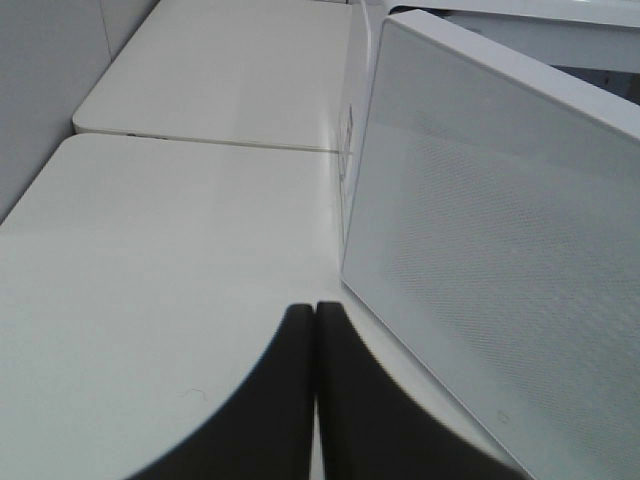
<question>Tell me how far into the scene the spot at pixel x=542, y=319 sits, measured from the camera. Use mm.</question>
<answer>287 millimeters</answer>
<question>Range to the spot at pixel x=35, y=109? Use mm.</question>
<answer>556 millimeters</answer>
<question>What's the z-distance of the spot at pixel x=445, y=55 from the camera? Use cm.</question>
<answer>28.2 centimeters</answer>
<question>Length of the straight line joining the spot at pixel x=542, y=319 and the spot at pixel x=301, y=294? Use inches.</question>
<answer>8.8 inches</answer>
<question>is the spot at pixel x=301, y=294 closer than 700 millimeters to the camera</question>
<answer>Yes</answer>
